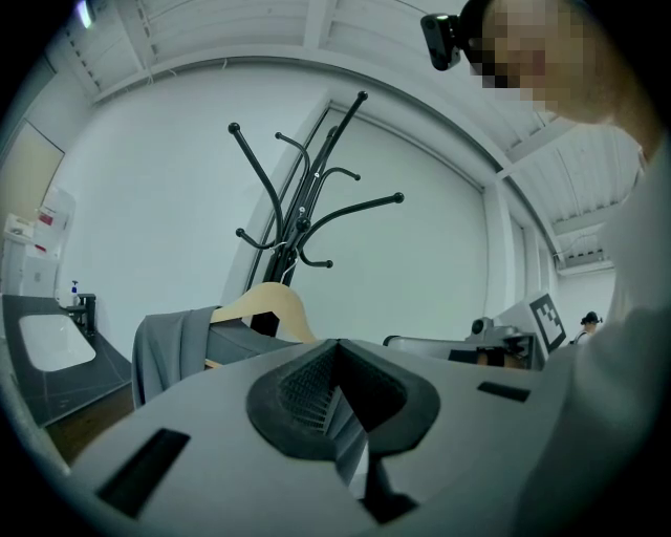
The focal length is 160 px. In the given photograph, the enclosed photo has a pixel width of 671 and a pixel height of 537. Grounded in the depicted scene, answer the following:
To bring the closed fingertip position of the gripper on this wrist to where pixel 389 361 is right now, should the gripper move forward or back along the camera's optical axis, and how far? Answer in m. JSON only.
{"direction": "back", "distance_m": 0.037}

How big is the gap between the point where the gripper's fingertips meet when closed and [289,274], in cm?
21.7

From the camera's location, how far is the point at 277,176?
0.58 meters

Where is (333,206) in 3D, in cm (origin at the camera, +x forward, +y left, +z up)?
(74.1, 1.2, 29.5)

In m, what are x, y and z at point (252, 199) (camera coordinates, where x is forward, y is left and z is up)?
(0.493, 0.295, 0.234)

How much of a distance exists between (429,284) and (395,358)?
2.919ft

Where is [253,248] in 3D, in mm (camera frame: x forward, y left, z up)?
(597, 337, 75)

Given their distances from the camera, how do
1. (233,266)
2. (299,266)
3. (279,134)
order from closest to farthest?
(279,134) < (233,266) < (299,266)

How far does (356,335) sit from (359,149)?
1.04 meters

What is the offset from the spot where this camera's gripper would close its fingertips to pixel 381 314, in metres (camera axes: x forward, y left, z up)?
(0.615, -0.206, -0.175)

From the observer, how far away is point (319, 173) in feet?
1.04

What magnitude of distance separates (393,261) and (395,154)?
0.75 m

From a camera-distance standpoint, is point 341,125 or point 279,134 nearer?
point 341,125

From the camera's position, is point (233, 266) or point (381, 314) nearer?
point (233, 266)

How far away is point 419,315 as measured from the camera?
2.546 feet

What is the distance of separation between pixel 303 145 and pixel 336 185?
1.035 feet

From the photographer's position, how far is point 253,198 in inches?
19.45

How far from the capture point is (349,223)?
747mm

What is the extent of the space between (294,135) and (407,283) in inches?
35.07

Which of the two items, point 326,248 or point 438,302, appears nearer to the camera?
point 326,248

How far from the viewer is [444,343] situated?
0.351 feet

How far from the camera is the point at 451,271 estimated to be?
87.3 cm

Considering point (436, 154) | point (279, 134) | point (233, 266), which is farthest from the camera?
point (436, 154)

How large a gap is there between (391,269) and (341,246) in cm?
27.8

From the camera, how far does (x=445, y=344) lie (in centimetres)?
10.6

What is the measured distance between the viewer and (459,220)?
96.1 cm

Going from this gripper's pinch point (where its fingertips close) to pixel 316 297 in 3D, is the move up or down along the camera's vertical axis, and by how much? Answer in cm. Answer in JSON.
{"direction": "down", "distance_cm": 7.8}
